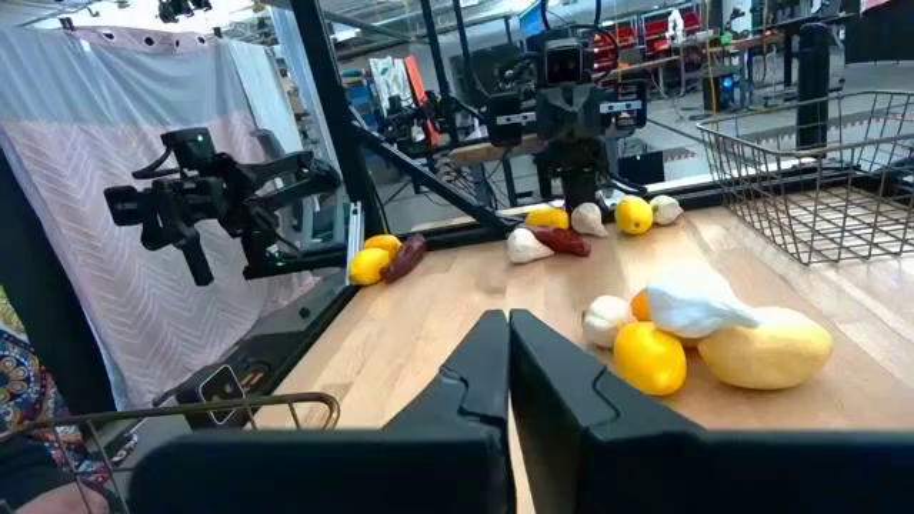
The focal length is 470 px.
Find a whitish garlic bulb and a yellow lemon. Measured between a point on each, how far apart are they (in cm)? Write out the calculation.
Whitish garlic bulb: pixel (529, 250), depth ~ 64.1 cm
Yellow lemon: pixel (633, 209), depth ~ 64.7 cm
Offset across the image ~ 15.8 cm
Depth offset = 64.7 - 64.1 = 0.6 cm
Distance = sqrt(offset across the image**2 + depth offset**2) = sqrt(15.8**2 + 0.6**2) = 15.8 cm
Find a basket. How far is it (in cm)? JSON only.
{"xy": [814, 176], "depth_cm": 66.1}
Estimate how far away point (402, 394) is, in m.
0.413
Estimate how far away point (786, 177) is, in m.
0.670
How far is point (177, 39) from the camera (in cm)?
249.7
